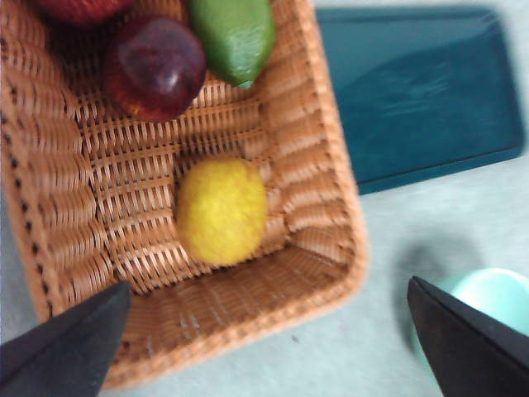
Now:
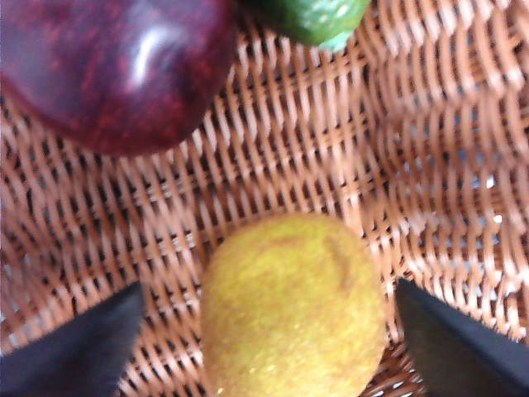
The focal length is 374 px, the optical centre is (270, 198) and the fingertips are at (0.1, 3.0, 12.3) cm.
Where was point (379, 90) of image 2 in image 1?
[266, 115]
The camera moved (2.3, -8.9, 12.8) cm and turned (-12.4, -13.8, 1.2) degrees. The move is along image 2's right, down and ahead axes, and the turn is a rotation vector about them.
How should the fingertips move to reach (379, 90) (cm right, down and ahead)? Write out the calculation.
In image 1: (266, 115)
Lens distortion: small
Without the rotation = (266, 115) rotated by (12.4, 13.8, -1.2) degrees = (358, 19)
Shift in y = 19 - 90 = -71 px
Pixels from centre = 19 - 198 = -179 px
Depth = (focal length * move down - pixels from centre * move ahead) / shift = (374 * (-8.9) - (-179) * 12.8) / (-71) = (-3328.6 - (-2291.2)) / (-71) = -1037.4 / (-71) = 14.6 cm
Right of the camera = (x - centre x) * depth / focal length = (379 - 270) * 14.6 / 374 = 4.3 cm
Down from the camera = (y - centre y) * depth / focal length = (90 - 198) * 14.6 / 374 = -4.2 cm
Offset = (right, down, depth) - fingertips = (4.3, -4.2, 14.6) - (0.1, 3.0, 12.3) = (4.2, -7.2, 2.3) cm
Would the fingertips close on that exact spot? no
